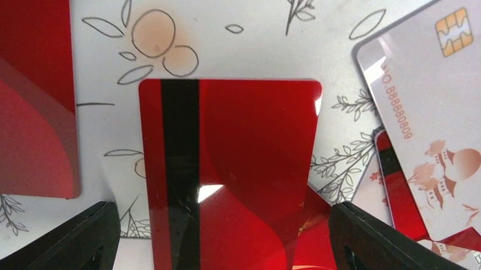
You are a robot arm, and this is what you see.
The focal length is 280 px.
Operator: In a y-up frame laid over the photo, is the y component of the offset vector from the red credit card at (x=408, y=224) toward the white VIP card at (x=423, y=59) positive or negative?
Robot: Positive.
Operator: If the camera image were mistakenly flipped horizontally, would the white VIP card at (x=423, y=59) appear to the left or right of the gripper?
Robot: Left.
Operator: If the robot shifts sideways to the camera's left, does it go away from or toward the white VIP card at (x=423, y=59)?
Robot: Away from.
